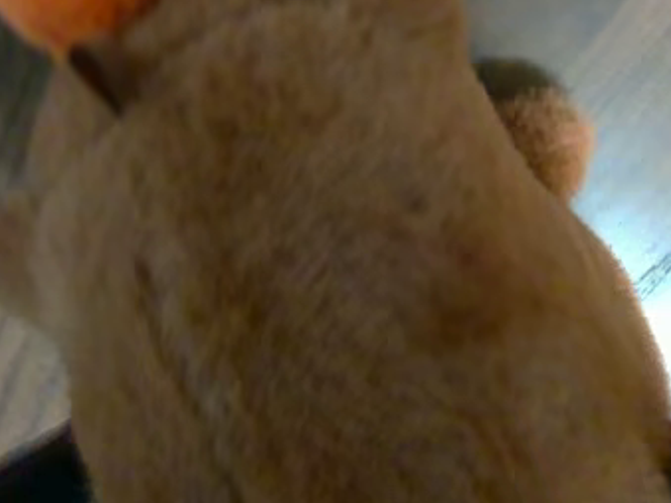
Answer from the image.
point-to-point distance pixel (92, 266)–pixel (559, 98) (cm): 9
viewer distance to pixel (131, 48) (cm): 9
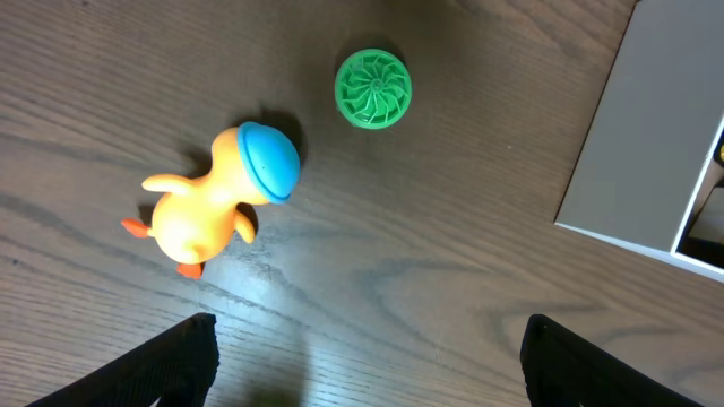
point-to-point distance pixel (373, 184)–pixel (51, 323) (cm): 25
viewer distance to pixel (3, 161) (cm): 24
